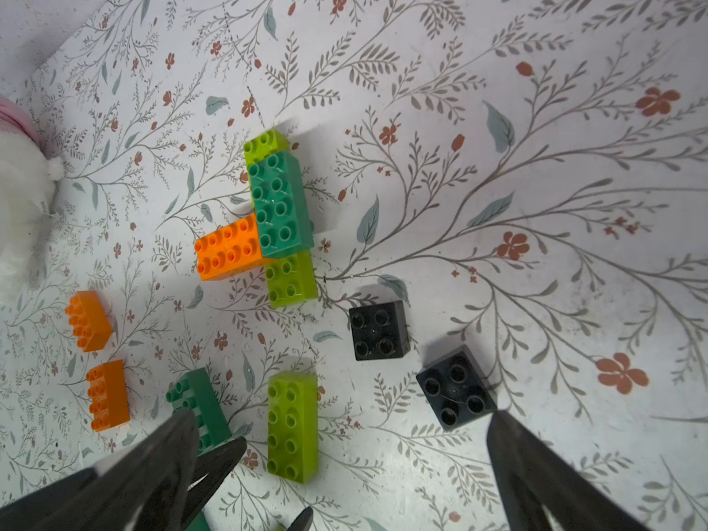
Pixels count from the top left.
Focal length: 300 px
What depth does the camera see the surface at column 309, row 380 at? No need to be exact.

about 22 centimeters

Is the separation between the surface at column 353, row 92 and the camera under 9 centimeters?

nope

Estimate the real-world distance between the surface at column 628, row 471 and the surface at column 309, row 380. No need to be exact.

about 18 centimeters

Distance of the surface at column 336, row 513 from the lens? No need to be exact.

about 22 centimeters

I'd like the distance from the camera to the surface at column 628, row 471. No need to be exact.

about 16 centimeters

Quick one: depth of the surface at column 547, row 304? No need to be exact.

about 17 centimeters

